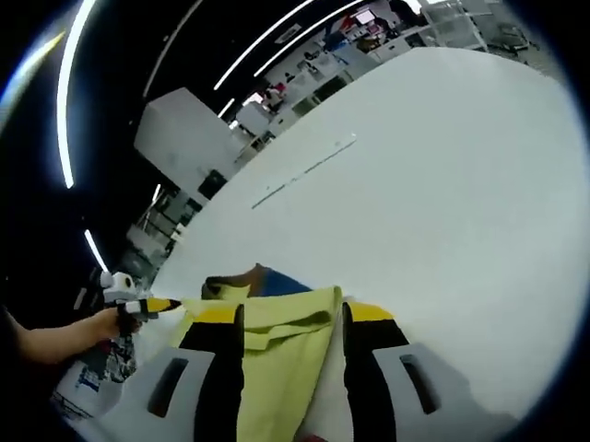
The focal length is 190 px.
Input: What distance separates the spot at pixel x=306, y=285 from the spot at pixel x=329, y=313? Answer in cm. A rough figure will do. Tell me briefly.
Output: The distance from the spot at pixel x=306, y=285 to the spot at pixel x=329, y=313 is 6 cm.
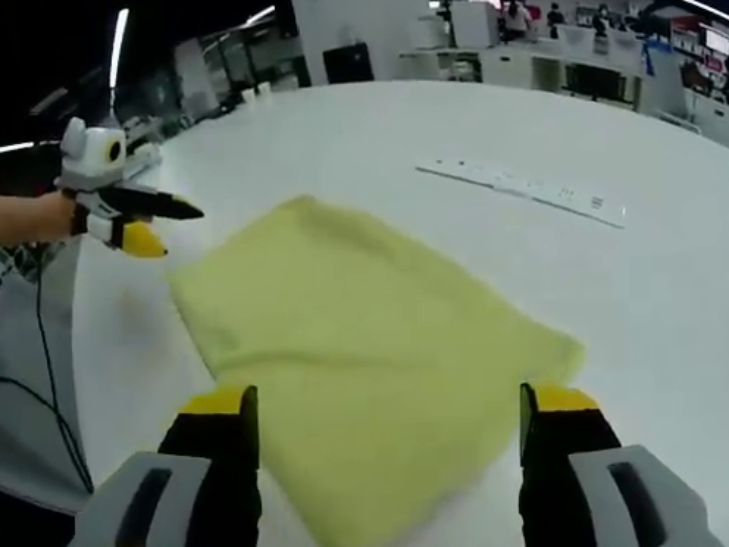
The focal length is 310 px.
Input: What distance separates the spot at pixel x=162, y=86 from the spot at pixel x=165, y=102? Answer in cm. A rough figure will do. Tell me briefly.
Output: The distance from the spot at pixel x=162, y=86 to the spot at pixel x=165, y=102 is 37 cm.
